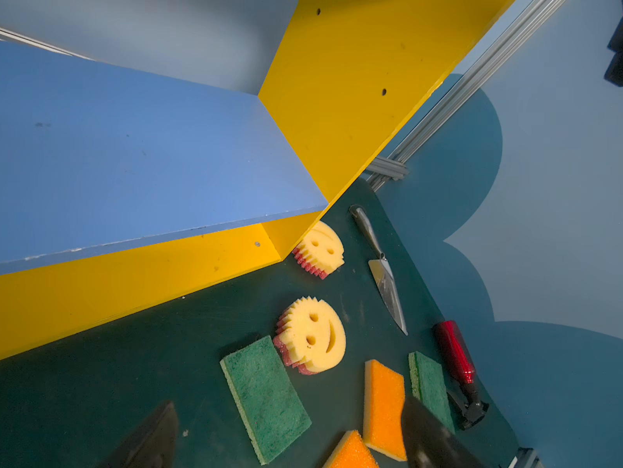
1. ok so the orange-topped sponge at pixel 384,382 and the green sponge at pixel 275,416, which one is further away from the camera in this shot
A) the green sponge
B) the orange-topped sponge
B
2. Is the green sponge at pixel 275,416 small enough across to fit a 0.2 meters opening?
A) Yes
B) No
A
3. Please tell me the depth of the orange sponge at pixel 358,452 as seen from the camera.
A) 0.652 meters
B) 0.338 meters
B
